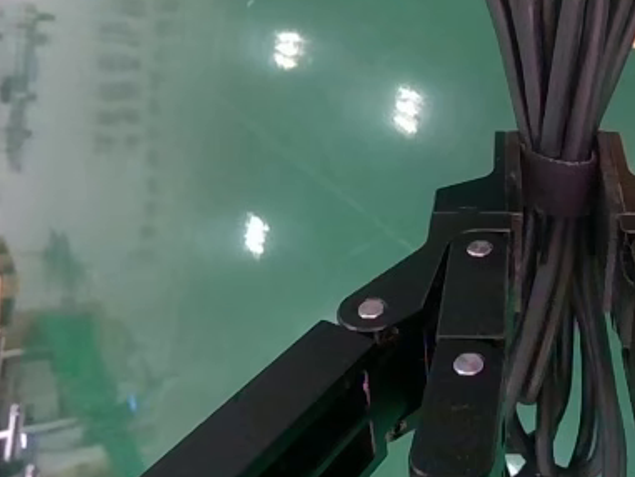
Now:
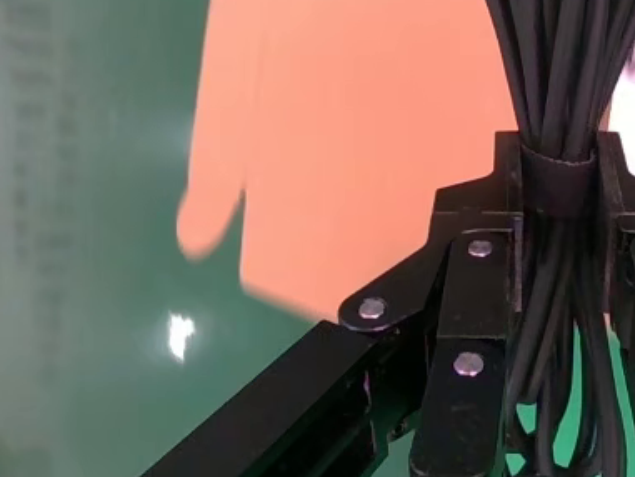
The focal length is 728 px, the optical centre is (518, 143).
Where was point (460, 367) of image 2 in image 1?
on the gripper
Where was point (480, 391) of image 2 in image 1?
on the gripper
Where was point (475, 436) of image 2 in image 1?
on the gripper
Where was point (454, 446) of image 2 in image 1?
on the gripper
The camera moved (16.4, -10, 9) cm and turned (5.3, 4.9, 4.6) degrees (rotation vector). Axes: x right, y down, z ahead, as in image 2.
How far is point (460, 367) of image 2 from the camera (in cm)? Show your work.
Match in image 1: it moves with the camera, so can't triangulate
Depth by eye ≈ 9.4 cm
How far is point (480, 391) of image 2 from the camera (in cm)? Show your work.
Match in image 1: it moves with the camera, so can't triangulate
Depth by eye ≈ 9.0 cm
